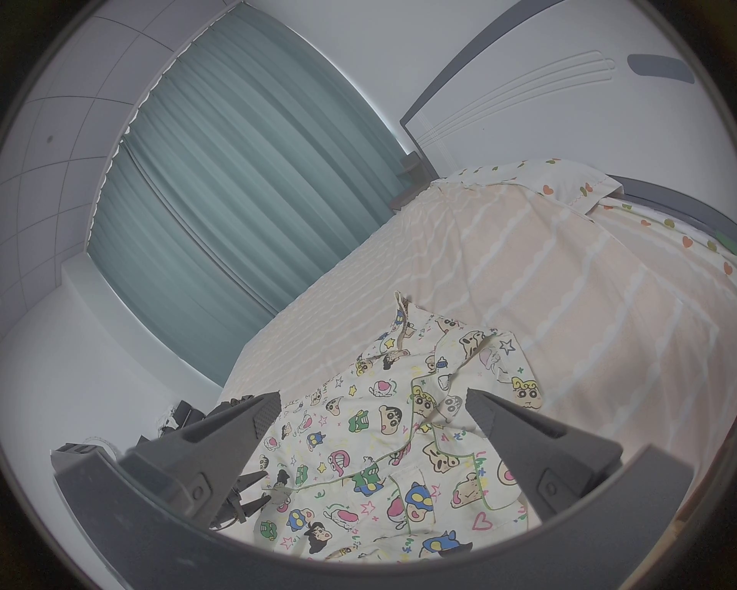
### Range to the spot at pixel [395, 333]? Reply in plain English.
From the viewpoint of this photo, the spot at pixel [395, 333] is 40.2 cm away.

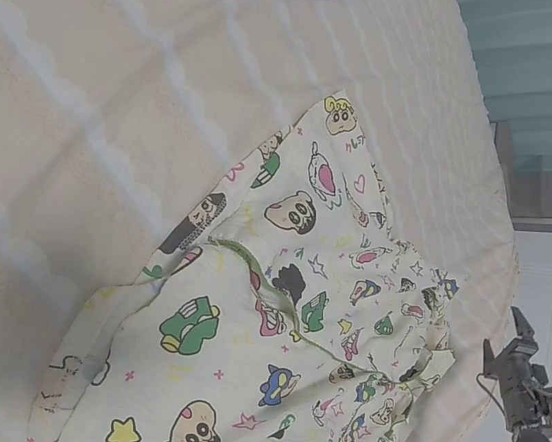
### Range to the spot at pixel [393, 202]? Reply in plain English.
From the viewpoint of this photo, the spot at pixel [393, 202] is 49.9 cm away.

